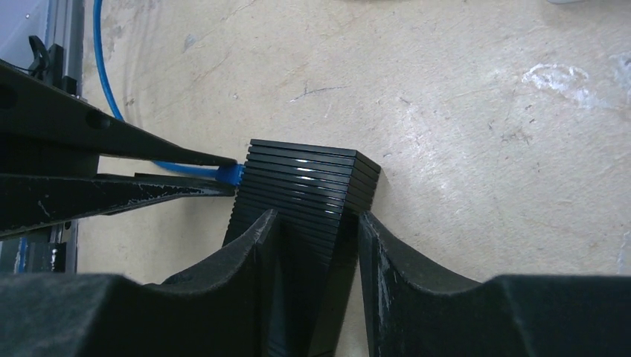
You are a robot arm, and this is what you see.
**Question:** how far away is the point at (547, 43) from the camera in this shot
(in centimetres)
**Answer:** 13.7

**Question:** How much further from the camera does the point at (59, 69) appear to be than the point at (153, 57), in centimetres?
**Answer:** 11.1

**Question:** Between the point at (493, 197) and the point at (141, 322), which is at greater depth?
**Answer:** point at (493, 197)

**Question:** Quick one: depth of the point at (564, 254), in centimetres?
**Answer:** 11.7

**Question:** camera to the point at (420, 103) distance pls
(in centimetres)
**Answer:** 16.0

